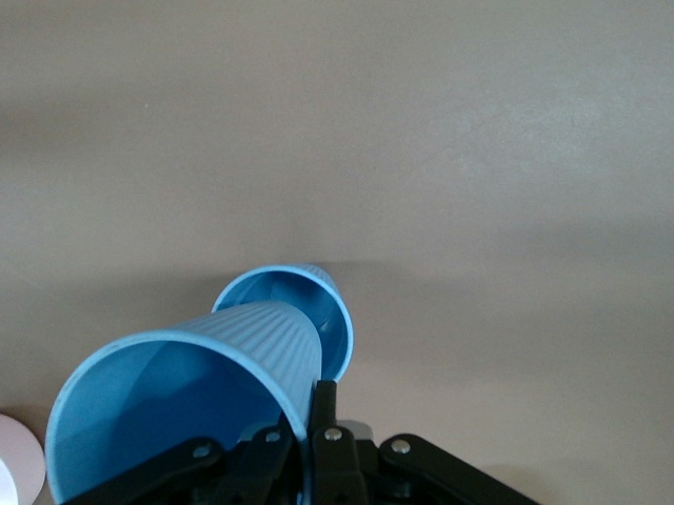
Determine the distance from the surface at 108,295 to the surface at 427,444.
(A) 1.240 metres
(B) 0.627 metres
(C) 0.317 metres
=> C
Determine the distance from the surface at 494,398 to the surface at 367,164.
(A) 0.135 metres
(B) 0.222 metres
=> B
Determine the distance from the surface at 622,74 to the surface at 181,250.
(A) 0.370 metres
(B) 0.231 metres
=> A
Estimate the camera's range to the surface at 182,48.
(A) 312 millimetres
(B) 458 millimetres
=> A
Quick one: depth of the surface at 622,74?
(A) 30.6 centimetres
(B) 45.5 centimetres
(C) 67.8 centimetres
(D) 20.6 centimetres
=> A
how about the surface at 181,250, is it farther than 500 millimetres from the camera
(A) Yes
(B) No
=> B
